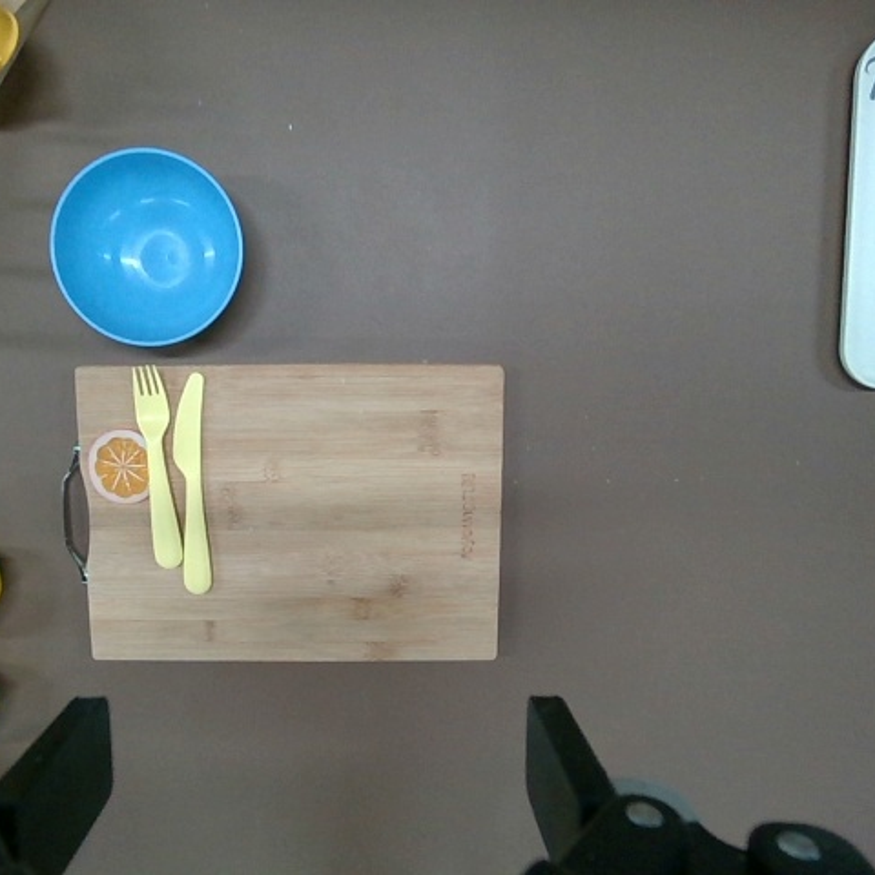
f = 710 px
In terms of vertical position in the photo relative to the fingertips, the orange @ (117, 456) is further up.
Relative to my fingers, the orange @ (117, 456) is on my left.
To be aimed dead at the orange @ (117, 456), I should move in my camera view up.
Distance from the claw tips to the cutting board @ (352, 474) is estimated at 39.0 centimetres.
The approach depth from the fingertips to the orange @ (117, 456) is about 38.7 centimetres.
